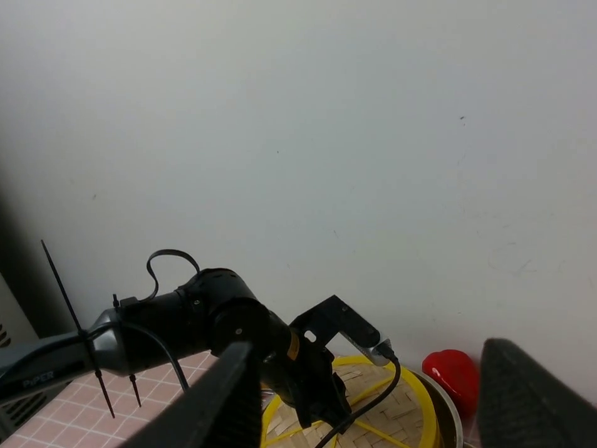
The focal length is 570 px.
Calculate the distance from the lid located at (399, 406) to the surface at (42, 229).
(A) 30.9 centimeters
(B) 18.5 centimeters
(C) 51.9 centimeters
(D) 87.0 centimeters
(D) 87.0 centimeters

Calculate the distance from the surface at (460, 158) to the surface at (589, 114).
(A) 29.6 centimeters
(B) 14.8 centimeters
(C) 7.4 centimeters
(B) 14.8 centimeters

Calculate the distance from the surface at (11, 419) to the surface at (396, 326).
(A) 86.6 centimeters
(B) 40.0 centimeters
(A) 86.6 centimeters

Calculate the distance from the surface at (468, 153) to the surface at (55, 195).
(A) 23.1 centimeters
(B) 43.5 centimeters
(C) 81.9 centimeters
(C) 81.9 centimeters

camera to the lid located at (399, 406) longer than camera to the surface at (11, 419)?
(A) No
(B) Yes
(A) No

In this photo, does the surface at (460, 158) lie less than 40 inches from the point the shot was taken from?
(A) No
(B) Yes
(B) Yes

